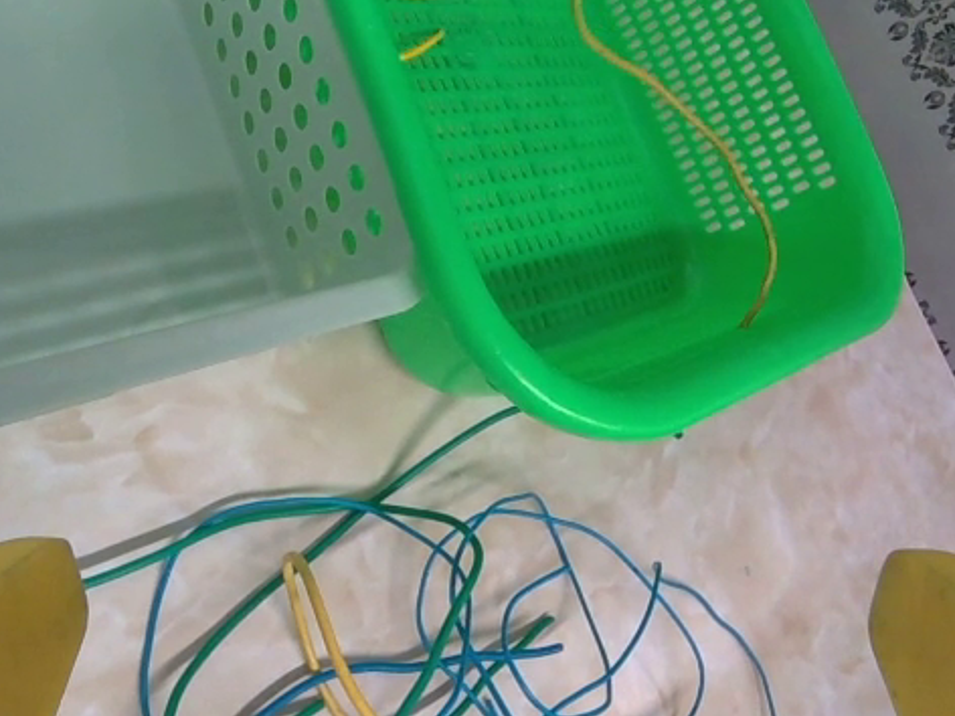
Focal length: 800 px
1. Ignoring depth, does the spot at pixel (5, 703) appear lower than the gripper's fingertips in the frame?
yes
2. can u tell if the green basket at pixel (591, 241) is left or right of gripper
right
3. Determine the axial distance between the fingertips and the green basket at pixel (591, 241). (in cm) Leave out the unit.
28.6
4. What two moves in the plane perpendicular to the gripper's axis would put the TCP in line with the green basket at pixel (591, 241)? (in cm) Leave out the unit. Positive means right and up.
(5.4, -7.4)
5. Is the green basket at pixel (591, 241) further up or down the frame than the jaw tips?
up
